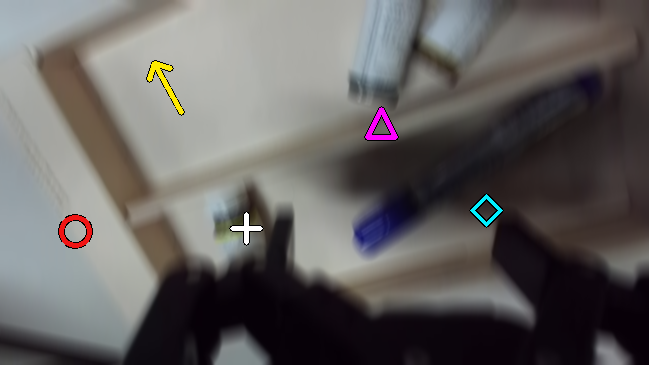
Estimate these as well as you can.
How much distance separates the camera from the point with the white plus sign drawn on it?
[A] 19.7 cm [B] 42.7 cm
[A] 19.7 cm
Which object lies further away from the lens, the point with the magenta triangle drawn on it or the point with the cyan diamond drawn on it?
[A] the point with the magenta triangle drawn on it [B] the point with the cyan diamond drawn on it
[B] the point with the cyan diamond drawn on it
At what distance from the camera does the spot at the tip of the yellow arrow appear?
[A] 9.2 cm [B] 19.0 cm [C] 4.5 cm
[B] 19.0 cm
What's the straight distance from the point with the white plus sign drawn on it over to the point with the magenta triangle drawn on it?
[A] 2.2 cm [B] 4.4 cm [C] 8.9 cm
[C] 8.9 cm
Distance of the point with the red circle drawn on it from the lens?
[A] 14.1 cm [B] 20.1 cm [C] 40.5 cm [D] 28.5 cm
[B] 20.1 cm
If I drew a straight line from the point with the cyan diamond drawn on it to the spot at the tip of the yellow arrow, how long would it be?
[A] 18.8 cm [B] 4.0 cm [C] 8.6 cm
[A] 18.8 cm
